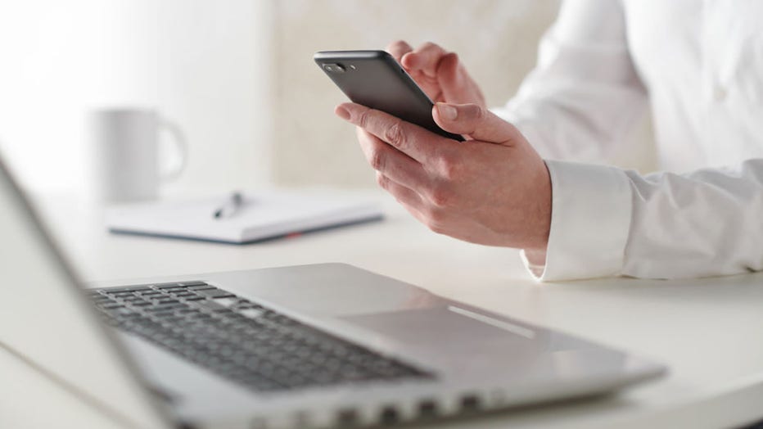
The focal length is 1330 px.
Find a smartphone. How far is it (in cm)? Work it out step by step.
Position in the image: (380, 85)
Edge pixels: (316, 52), (462, 137)
Apparent span = sqrt((462 - 316)**2 + (137 - 52)**2) = 169 px
Actual span ~ 12.3 cm
Depth = focal length * actual span / apparent span = 1330 * 12.3 / 169 = 96.8 cm
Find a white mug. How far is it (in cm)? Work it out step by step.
Position in the image: (131, 154)
Edge pixels: (129, 201), (133, 109)
Apparent span = sqrt((133 - 129)**2 + (201 - 109)**2) = 92 px
Actual span ~ 10.3 cm
Depth = focal length * actual span / apparent span = 1330 * 10.3 / 92 = 148.9 cm
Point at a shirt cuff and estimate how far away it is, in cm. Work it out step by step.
Position in the image: (585, 223)
Edge pixels: (571, 279), (599, 165)
Apparent span = sqrt((599 - 571)**2 + (279 - 165)**2) = 117 px
Actual span ~ 8.7 cm
Depth = focal length * actual span / apparent span = 1330 * 8.7 / 117 = 98.9 cm
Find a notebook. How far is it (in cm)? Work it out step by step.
Position in the image: (246, 218)
Edge pixels: (106, 223), (381, 208)
Apparent span = sqrt((381 - 106)**2 + (223 - 208)**2) = 275 px
Actual span ~ 26.0 cm
Depth = focal length * actual span / apparent span = 1330 * 26.0 / 275 = 125.7 cm
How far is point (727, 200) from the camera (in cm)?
102.2
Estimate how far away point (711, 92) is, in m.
1.338
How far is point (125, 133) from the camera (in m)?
1.446
